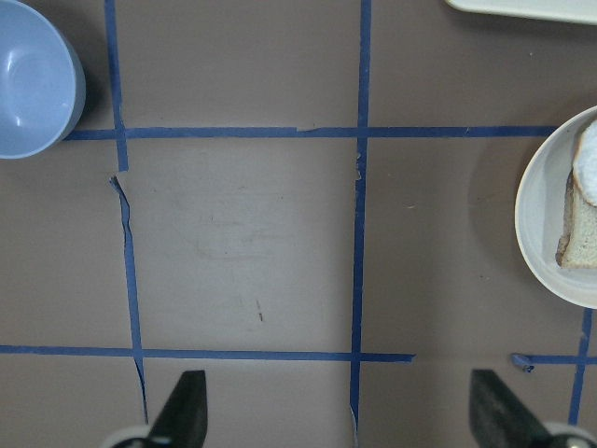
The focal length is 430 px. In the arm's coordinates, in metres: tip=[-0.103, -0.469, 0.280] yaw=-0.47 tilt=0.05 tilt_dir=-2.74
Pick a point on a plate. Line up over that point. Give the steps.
Plate: at (542, 189)
Where the gripper would land: (324, 238)
Error right in the picture ≈ 0.210 m
Error up in the picture ≈ 0.047 m
Picture right, in the arm's axes = (cos(yaw), sin(yaw)) = (cos(-0.47), sin(-0.47)) = (0.892, -0.453)
Picture up, in the arm's axes = (-sin(yaw), cos(yaw)) = (0.453, 0.892)
Move = error right × picture right + error up × picture up = 0.210 × (0.892, -0.453) + 0.047 × (0.453, 0.892) = (0.209, -0.053) m
New position = tip + move = (-0.103, -0.469) + (0.209, -0.053) = (0.106, -0.522) m
Distance to move = √(0.209² + (-0.053)²) = 0.216 m
Lined up before the move (within 0.02 m)? 0.216 ≥ 0.02, so no
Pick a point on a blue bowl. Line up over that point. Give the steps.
Blue bowl: at (42, 78)
Where the gripper would land: (324, 238)
Error right in the picture ≈ -0.270 m
Error up in the picture ≈ 0.163 m
Picture right, in the arm's axes = (cos(yaw), sin(yaw)) = (cos(-0.47), sin(-0.47)) = (0.892, -0.453)
Picture up, in the arm's axes = (-sin(yaw), cos(yaw)) = (0.453, 0.892)
Move = error right × picture right + error up × picture up = -0.270 × (0.892, -0.453) + 0.163 × (0.453, 0.892) = (-0.167, 0.268) m
New position = tip + move = (-0.103, -0.469) + (-0.167, 0.268) = (-0.270, -0.201) m
Distance to move = √((-0.167)² + 0.268²) = 0.316 m
Lined up before the move (within 0.02 m)? 0.316 ≥ 0.02, so no
